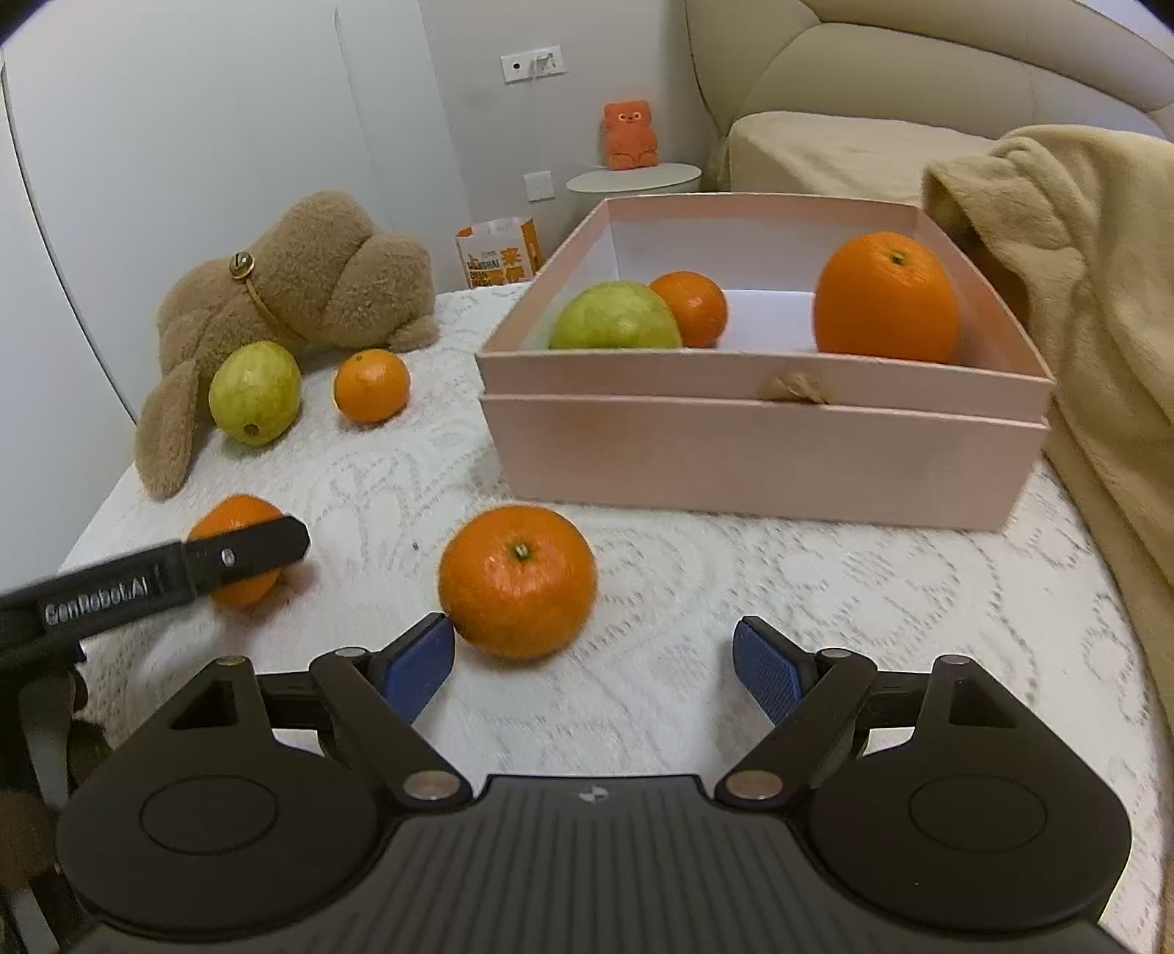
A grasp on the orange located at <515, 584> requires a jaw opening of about 46 mm.
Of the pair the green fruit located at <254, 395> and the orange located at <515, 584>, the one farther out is the green fruit.
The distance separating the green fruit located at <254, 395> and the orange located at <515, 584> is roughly 220 mm.
